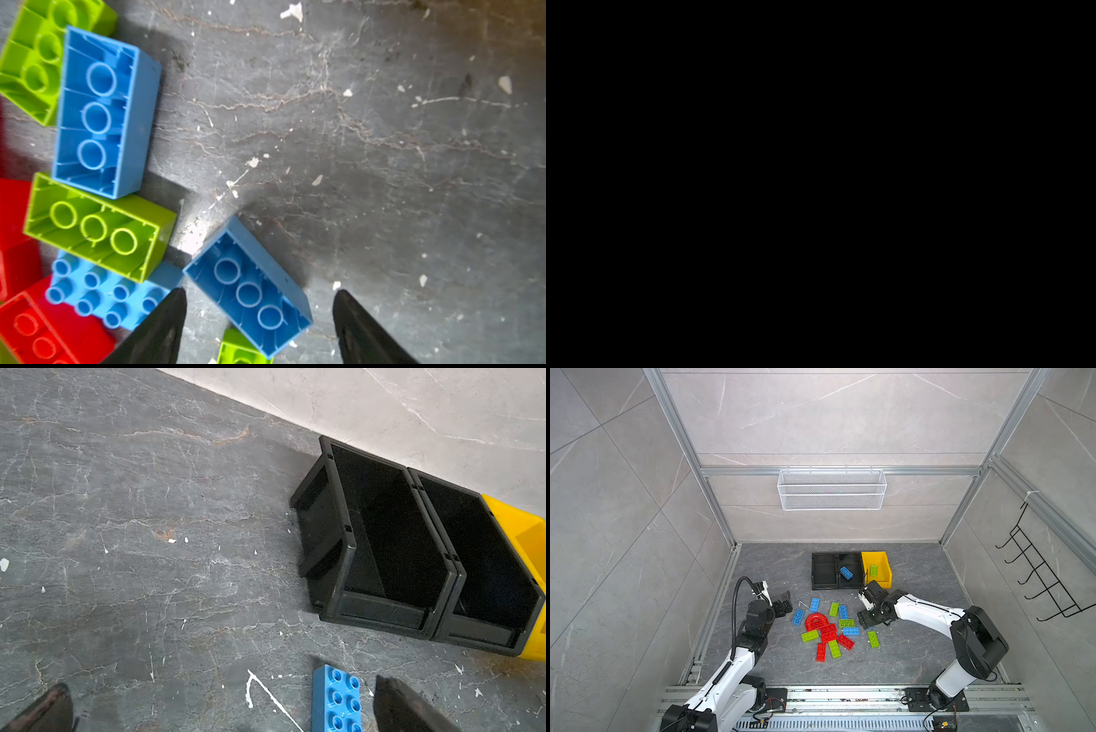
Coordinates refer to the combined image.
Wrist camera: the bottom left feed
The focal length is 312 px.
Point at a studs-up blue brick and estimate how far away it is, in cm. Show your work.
Location: (336, 719)
Edge pixels: (311, 720), (361, 720)
Size in pixels = 361 - 311 = 50 px
Actual size: about 3.8 cm
Depth = focal length * actual size / size in pixels = 312 * 3.8 / 50 = 23.7 cm
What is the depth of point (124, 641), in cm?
23.1
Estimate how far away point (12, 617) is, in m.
0.214
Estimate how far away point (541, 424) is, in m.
0.529
